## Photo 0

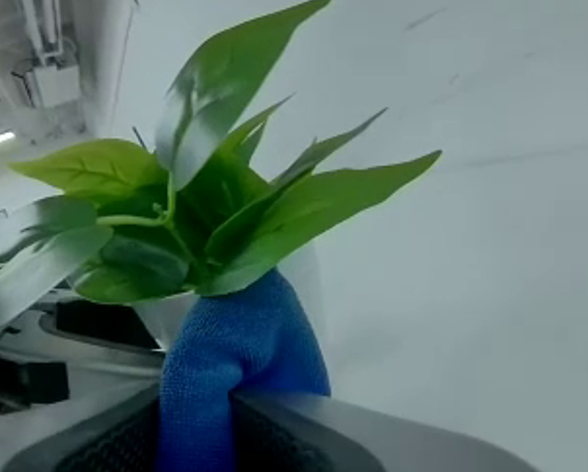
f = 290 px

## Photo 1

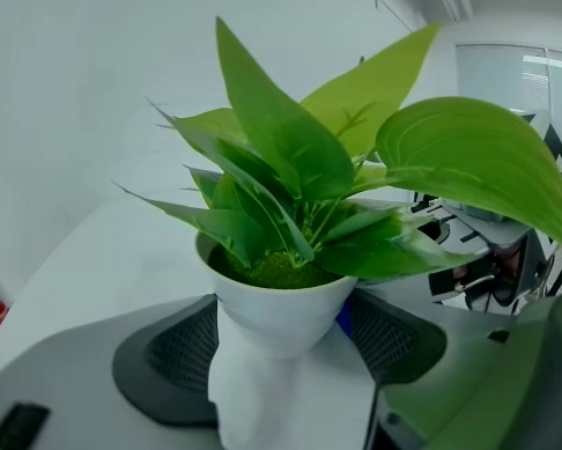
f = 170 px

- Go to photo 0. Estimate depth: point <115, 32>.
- about 171.4 cm
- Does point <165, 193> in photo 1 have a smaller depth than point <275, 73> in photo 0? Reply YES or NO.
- YES
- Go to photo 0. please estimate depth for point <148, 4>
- about 122.0 cm
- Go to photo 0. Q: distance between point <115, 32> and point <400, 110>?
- about 227.8 cm
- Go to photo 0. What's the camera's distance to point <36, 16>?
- about 143.2 cm
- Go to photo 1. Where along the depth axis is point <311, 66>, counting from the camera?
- about 62.8 cm
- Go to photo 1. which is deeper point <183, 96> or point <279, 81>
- point <279, 81>
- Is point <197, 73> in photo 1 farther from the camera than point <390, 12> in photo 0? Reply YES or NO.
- NO
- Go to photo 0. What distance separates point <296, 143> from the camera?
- about 96.2 cm
